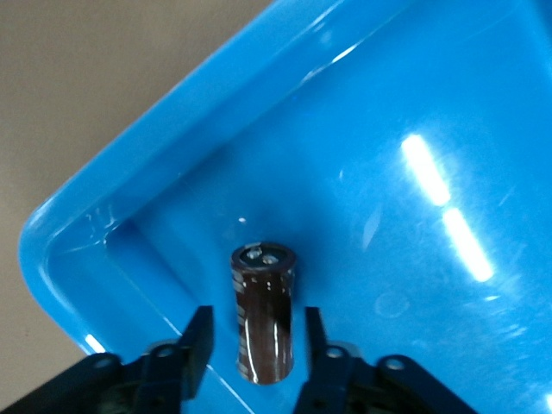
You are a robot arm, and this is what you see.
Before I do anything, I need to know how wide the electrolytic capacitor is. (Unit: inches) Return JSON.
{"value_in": 0.9}
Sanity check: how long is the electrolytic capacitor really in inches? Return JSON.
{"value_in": 2.6}
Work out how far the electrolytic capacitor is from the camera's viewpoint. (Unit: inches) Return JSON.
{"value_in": 5.5}
